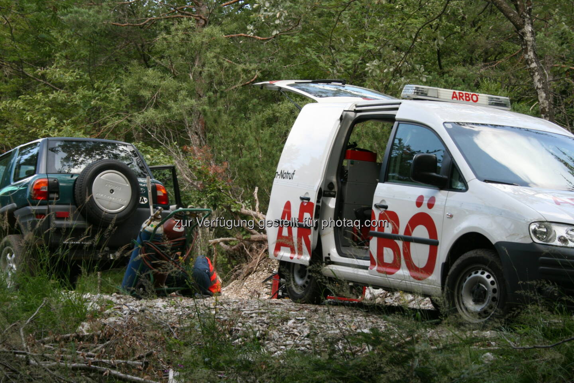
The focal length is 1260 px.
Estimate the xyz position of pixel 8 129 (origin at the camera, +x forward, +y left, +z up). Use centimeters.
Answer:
(3741, 827, 183)

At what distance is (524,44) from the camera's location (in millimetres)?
16609

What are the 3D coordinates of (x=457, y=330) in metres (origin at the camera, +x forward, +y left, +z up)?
(7.44, -1.00, -0.82)

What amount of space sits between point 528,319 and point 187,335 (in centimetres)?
214

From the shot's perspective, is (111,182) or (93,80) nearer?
(111,182)

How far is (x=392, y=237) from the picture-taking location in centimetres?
1147

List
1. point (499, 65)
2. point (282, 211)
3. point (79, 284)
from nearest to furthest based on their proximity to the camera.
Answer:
1. point (79, 284)
2. point (282, 211)
3. point (499, 65)

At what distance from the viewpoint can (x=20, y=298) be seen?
980 centimetres

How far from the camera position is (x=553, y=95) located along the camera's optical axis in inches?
985

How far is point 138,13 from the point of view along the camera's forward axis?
128 ft

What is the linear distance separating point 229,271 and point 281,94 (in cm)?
1390

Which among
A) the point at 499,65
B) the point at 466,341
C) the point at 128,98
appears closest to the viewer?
the point at 466,341

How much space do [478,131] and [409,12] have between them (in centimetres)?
2025

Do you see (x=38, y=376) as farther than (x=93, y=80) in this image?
No

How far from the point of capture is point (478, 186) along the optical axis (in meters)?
9.98

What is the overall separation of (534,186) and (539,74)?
6.52m

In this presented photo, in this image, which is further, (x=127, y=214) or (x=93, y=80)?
(x=93, y=80)

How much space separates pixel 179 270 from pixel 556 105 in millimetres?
19327

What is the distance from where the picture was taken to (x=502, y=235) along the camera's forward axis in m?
9.26

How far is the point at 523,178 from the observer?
33.7 ft

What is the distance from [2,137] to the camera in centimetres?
3741

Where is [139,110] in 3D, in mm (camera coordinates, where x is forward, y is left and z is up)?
(37312, 4357, 2388)

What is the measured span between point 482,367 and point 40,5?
96.3 ft
